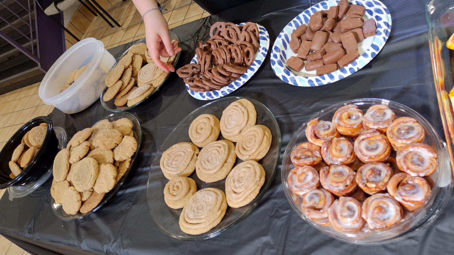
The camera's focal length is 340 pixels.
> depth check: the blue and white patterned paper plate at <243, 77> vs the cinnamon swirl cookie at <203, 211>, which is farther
Farther: the blue and white patterned paper plate
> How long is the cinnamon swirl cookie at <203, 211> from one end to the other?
It measures roughly 98 mm.
